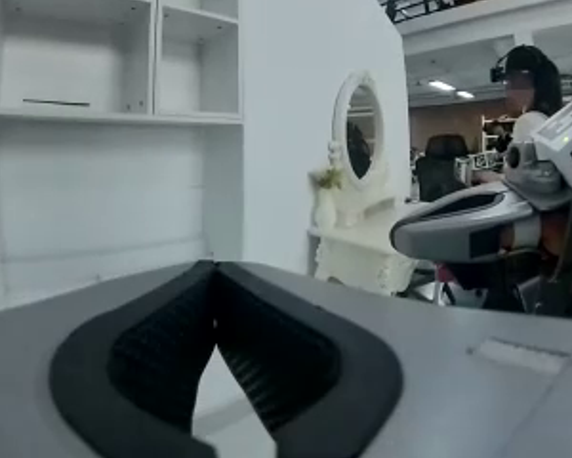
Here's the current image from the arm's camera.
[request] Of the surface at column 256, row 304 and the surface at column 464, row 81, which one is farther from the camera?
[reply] surface at column 464, row 81
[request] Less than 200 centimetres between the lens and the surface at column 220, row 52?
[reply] yes
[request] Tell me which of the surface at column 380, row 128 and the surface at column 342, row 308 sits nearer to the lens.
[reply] surface at column 342, row 308
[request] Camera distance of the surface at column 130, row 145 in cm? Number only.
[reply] 81.2
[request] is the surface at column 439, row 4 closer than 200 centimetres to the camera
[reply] no
